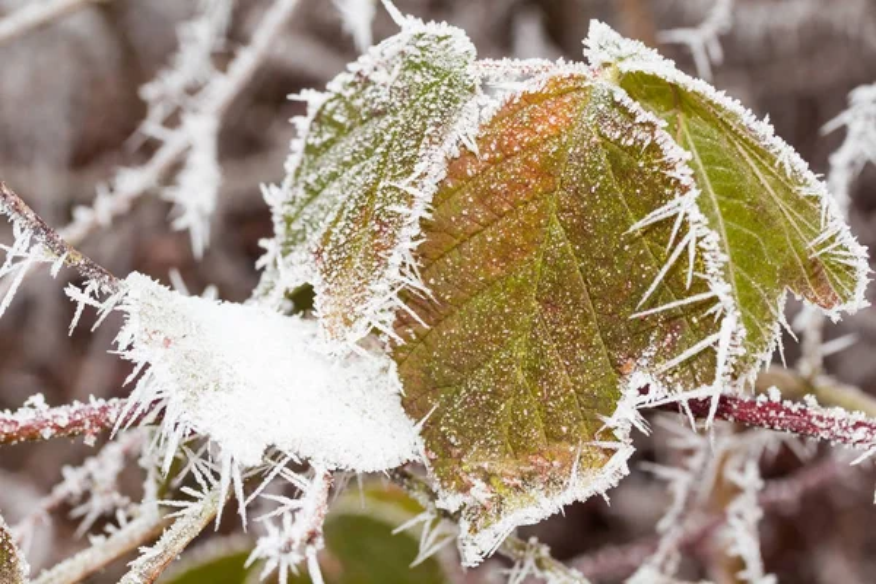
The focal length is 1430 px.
**real length of the frosted leaf seen at (556, 307), in inches?**
2.2

**Could you tell me whether the frosted leaf seen at (556, 307) would fit into a gap 2 inches wide?**
yes

**Report the depth value at the frosted leaf seen at (556, 307). Answer in inches.**
6.4

